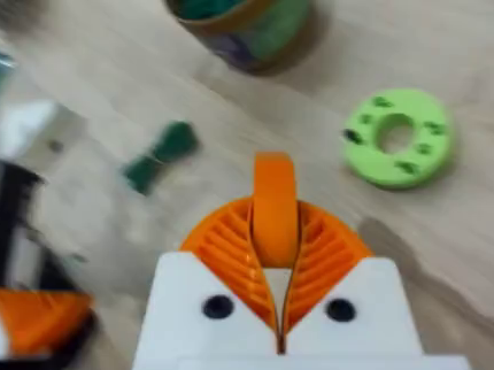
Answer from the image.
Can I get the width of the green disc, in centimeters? 9.0
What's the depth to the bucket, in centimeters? 39.8
